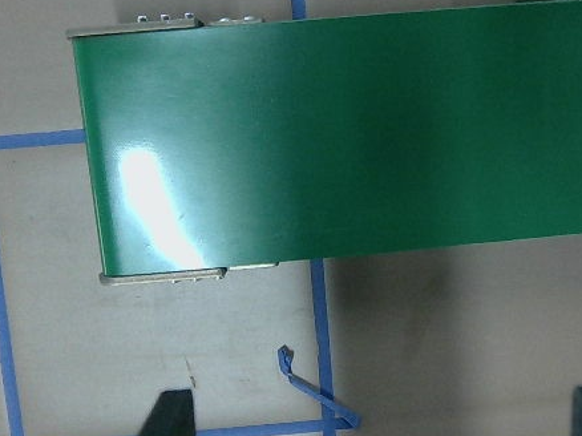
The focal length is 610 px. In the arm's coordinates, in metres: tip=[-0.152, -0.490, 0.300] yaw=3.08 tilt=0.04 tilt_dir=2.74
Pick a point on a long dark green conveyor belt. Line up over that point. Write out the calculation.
Long dark green conveyor belt: pixel (416, 130)
Where the gripper would land: (344, 222)
Gap right in the picture ≈ 0.046 m
Gap up in the picture ≈ 0.057 m
Picture right, in the arm's axes = (cos(yaw), sin(yaw)) = (cos(3.08), sin(3.08)) = (-0.998, 0.062)
Picture up, in the arm's axes = (-sin(yaw), cos(yaw)) = (-0.062, -0.998)
Move = gap right · picture right + gap up · picture up = 0.046 · (-0.998, 0.062) + 0.057 · (-0.062, -0.998) = (-0.049, -0.054) m
Goal = tip + move = (-0.152, -0.490) + (-0.049, -0.054) = (-0.201, -0.544) m
Length of the move = √((-0.049)² + (-0.054)²) = 0.073 m
Lined up before moving (within 0.02 m)? 0.073 ≥ 0.02, so no
